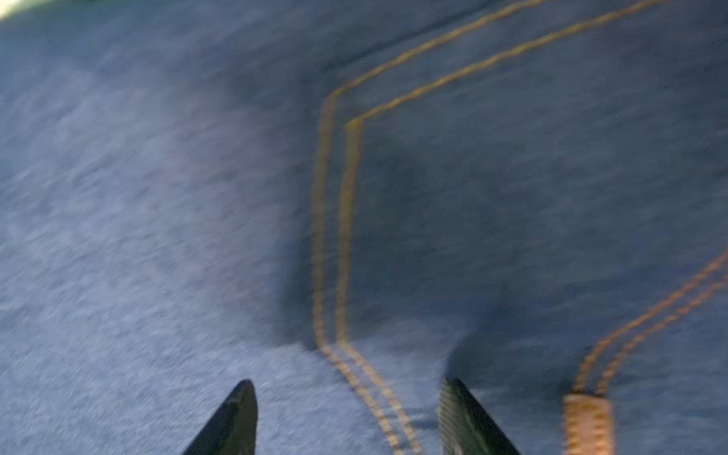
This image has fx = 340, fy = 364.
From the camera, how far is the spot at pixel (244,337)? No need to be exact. 11 centimetres.
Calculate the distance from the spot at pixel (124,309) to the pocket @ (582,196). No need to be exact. 13 centimetres.
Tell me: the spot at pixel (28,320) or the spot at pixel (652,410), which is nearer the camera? The spot at pixel (652,410).
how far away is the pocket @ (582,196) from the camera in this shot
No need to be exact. 8 centimetres.
